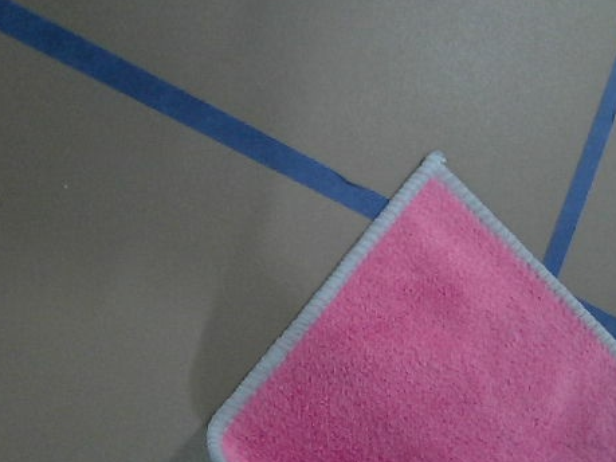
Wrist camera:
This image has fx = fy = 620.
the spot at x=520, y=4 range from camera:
25.3 centimetres
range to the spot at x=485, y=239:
25.1 centimetres
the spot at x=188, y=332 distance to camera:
22.1 centimetres
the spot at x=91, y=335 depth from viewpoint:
21.3 centimetres
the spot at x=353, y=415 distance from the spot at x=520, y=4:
18.0 centimetres
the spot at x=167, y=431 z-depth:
22.0 centimetres
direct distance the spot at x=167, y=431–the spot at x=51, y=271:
6.7 centimetres
